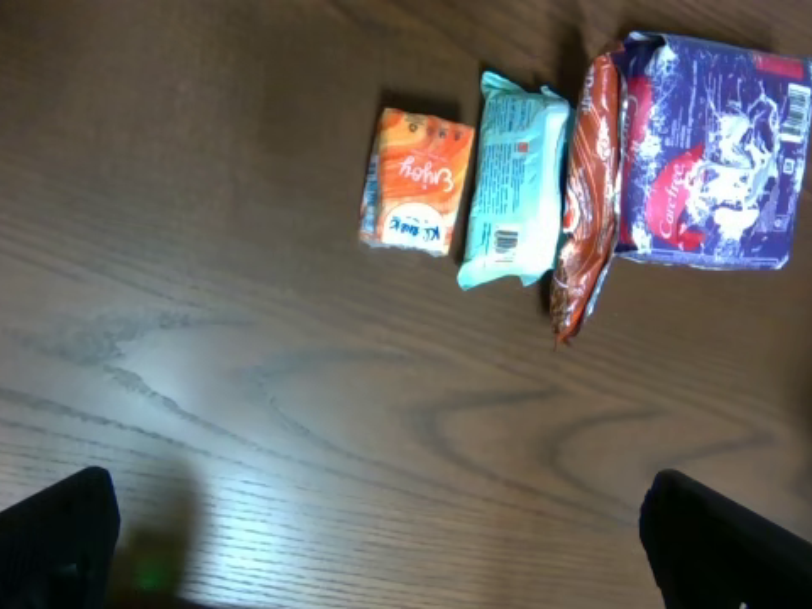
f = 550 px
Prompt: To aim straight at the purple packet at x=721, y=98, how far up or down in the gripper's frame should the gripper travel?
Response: 4.2 centimetres up in the tool frame.

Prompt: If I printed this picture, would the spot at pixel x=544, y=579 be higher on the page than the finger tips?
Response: No.

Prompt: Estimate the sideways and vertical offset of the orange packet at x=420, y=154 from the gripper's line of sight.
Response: Move the gripper 2.3 centimetres right and 1.4 centimetres up.

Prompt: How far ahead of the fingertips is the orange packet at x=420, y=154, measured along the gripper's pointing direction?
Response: Roughly 23.7 centimetres.

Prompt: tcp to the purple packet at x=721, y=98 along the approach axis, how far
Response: Around 25.9 centimetres to go.

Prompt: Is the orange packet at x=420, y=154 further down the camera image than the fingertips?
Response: No.

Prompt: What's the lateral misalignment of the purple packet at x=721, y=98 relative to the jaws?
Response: Best guess: 19.5 centimetres right.

